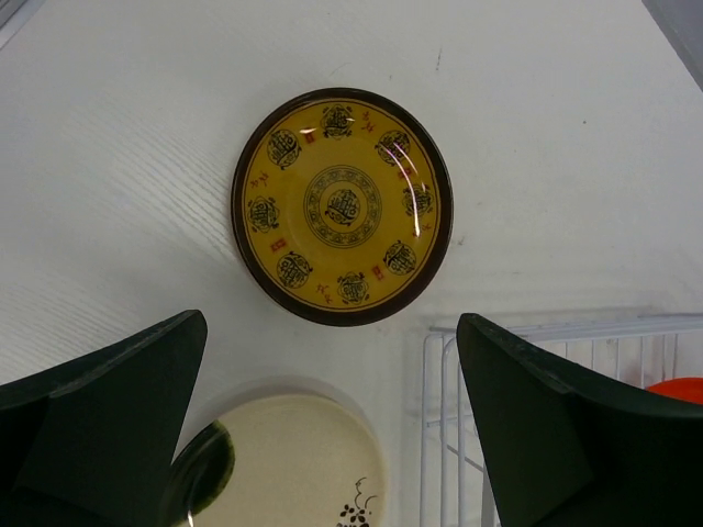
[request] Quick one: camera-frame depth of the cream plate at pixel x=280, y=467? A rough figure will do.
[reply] 0.28 m
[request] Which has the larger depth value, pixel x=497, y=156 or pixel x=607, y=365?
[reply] pixel x=607, y=365
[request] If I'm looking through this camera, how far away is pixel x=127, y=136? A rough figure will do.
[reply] 0.24 m
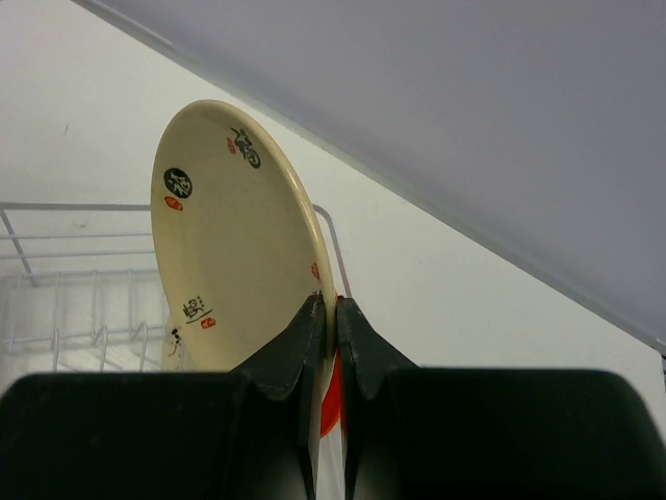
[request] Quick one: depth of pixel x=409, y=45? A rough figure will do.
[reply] 0.48 m
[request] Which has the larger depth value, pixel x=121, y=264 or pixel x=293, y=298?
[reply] pixel x=121, y=264
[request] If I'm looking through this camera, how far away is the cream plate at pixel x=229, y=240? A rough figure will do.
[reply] 0.19 m
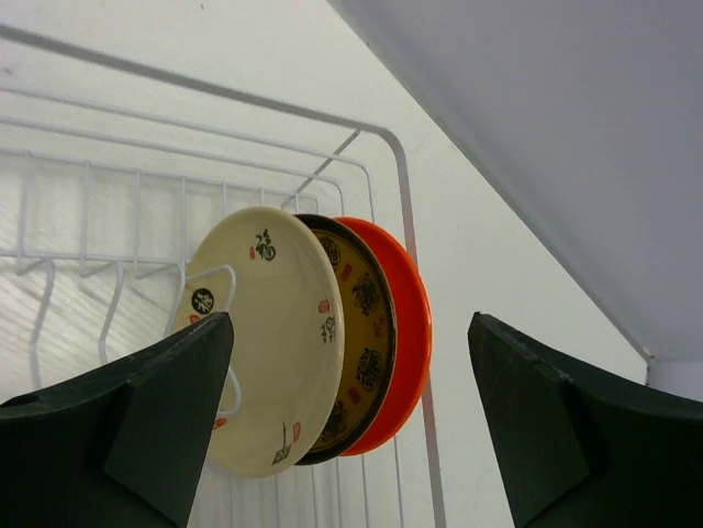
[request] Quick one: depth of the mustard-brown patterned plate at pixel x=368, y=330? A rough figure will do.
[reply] 0.25 m
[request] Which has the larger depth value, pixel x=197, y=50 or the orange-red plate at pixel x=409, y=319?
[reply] pixel x=197, y=50
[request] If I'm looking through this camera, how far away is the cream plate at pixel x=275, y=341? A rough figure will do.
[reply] 0.24 m
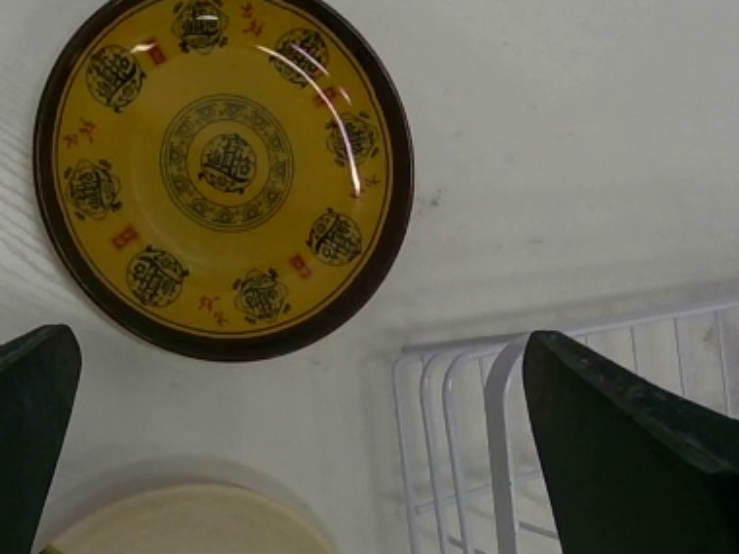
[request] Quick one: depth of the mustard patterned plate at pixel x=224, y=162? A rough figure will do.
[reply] 0.30 m
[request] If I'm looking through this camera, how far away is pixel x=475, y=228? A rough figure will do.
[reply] 0.35 m
